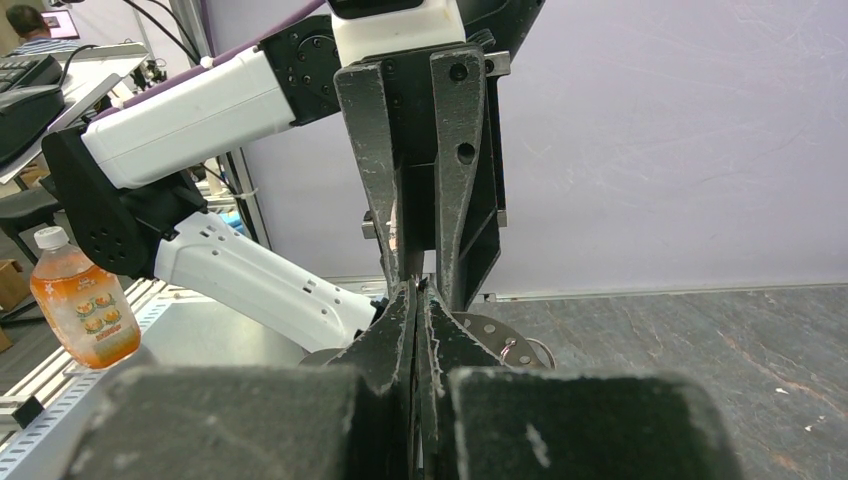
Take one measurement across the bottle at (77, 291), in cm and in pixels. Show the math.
True span ≈ 19.6 cm
Endpoints: (44, 229), (115, 361)
Span in the image = √((115 - 44)² + (361 - 229)²) = 150 px
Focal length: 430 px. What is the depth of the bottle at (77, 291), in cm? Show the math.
Depth = focal length × true span / span in the image = 430 × 19.6 / 150 = 56.2 cm
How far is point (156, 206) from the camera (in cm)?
36.5
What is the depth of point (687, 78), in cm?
57.0
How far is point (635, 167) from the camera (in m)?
0.632
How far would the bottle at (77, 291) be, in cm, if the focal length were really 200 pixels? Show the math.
Depth = focal length × true span / span in the image = 200 × 19.6 / 150 = 26.1 cm
